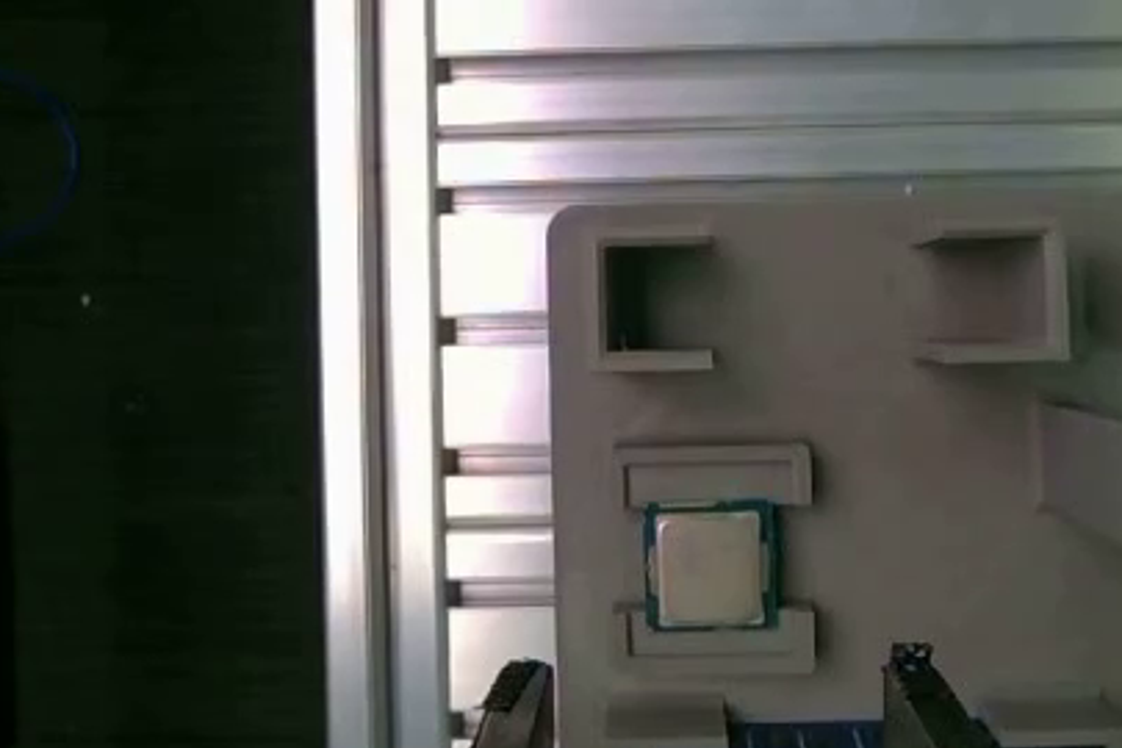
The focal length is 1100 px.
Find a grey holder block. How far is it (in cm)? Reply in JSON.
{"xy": [763, 472], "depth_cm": 31.5}
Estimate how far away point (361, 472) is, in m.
0.332
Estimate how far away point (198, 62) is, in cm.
119.3
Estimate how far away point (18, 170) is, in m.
1.195
